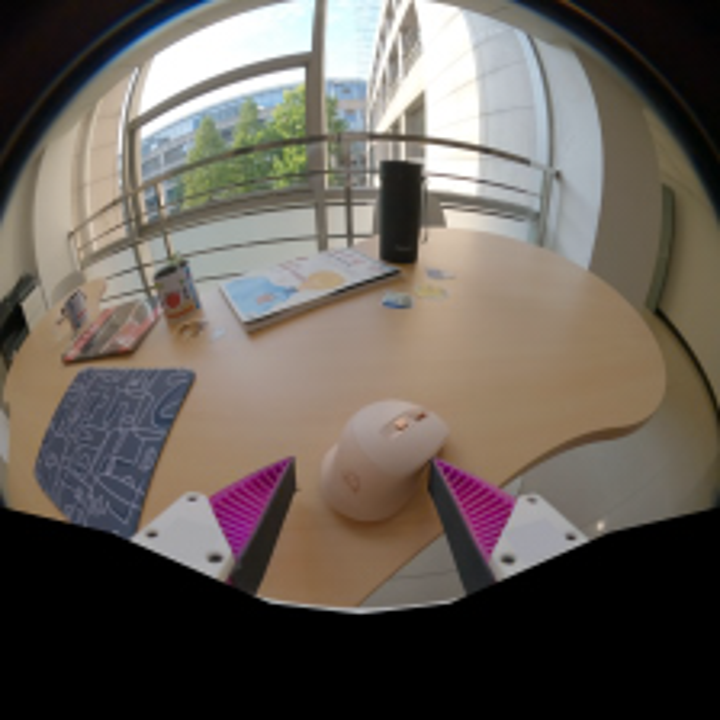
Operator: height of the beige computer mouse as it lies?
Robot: about 5 centimeters
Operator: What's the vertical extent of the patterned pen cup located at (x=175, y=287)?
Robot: about 9 centimeters
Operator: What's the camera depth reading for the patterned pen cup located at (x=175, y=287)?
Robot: about 37 centimeters
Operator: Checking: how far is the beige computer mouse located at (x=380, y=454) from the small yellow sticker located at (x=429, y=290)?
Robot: about 35 centimeters
